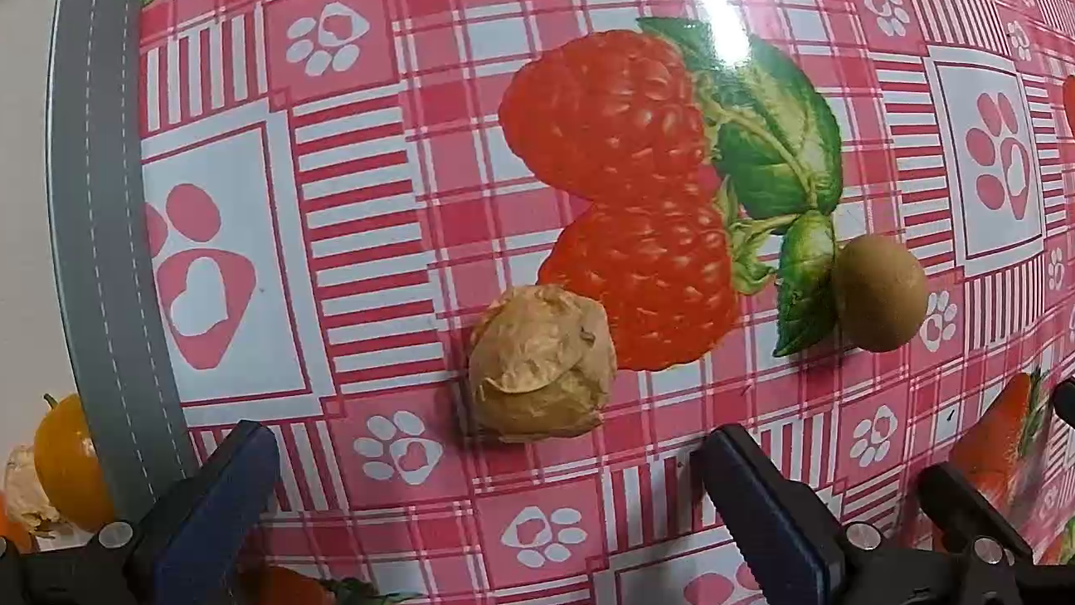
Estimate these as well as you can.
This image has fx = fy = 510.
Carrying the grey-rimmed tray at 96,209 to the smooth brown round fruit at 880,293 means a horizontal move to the right in the frame.
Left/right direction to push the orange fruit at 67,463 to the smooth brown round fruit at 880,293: right.
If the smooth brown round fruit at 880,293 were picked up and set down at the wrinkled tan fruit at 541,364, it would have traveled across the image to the left.
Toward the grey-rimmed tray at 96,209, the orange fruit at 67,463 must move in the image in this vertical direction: up.
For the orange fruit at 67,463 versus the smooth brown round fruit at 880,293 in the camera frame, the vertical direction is down.
